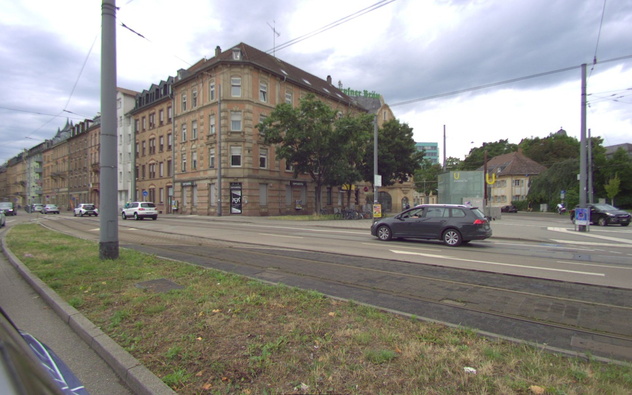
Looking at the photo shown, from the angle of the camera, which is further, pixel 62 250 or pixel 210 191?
pixel 210 191

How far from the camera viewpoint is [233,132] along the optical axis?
3371 centimetres

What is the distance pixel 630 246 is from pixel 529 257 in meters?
6.42

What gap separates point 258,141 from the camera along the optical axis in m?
34.7

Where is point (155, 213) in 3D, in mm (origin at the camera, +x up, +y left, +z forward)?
(-1451, 13767, 28995)

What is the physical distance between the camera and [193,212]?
122 ft

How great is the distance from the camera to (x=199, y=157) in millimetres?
36302

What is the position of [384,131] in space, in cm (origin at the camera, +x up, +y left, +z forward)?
(746, -876, 3887)

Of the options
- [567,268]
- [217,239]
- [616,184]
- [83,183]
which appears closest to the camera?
[567,268]

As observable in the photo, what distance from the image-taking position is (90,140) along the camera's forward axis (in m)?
60.9

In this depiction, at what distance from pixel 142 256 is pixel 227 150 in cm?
2578

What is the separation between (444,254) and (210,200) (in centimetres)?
2942

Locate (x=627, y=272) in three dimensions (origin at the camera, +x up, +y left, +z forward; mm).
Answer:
(-1608, -6910, 7170)

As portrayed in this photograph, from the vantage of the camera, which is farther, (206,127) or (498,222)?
(206,127)

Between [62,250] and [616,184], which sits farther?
[616,184]

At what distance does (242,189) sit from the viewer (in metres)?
33.4

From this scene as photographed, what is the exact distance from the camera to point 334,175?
105ft

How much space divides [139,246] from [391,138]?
3383 cm

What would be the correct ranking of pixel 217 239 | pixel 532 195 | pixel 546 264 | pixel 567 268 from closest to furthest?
1. pixel 567 268
2. pixel 546 264
3. pixel 217 239
4. pixel 532 195

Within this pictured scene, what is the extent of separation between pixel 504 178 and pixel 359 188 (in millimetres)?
38667

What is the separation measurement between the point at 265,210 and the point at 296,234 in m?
19.5

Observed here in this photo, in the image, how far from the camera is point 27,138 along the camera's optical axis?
21.3 meters

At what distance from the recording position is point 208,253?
388 inches
